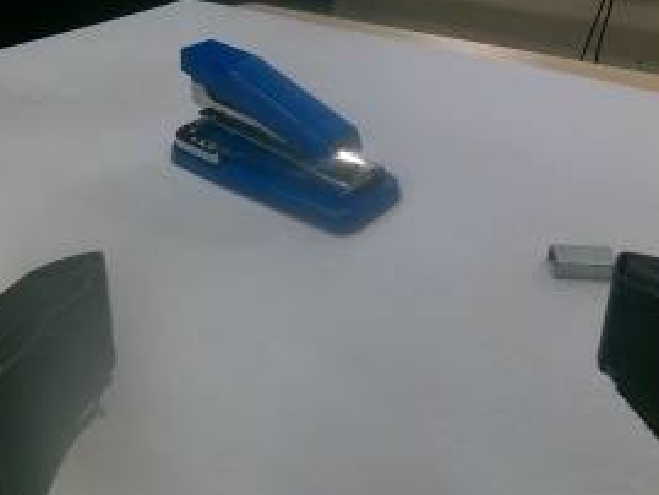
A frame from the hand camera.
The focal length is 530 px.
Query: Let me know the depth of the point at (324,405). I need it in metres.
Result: Roughly 0.171 metres
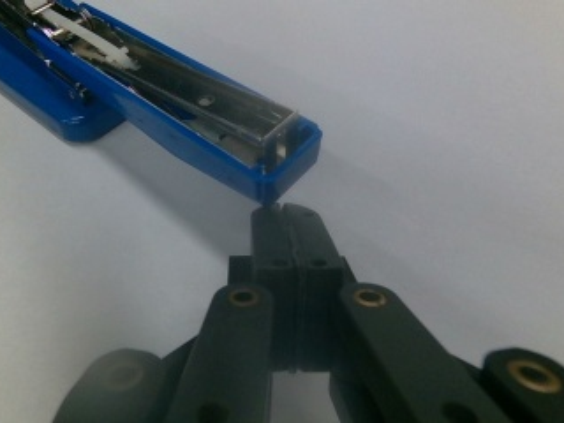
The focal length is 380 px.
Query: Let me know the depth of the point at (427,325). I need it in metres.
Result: Roughly 0.116 metres
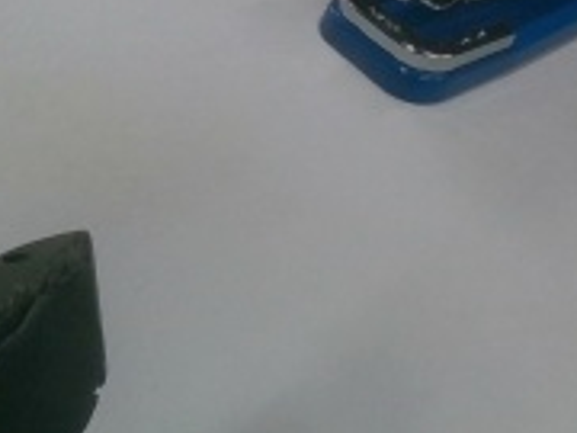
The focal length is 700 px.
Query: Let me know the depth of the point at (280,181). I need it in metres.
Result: Roughly 0.200 metres
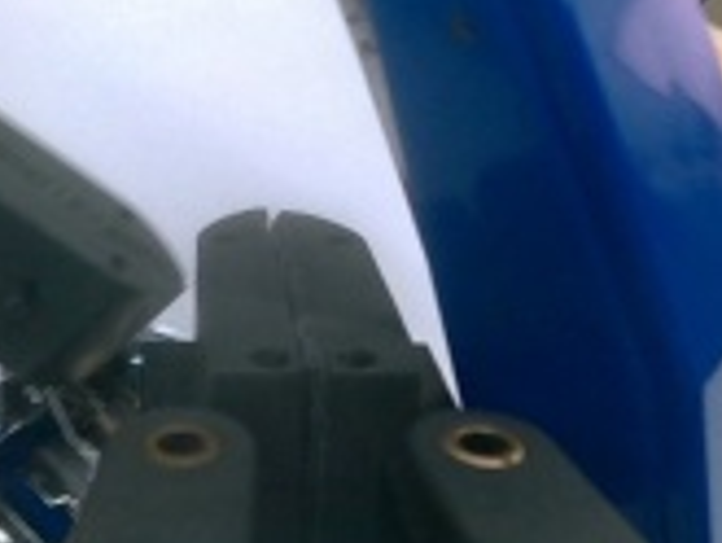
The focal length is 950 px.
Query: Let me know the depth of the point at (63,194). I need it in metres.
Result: Roughly 0.116 metres
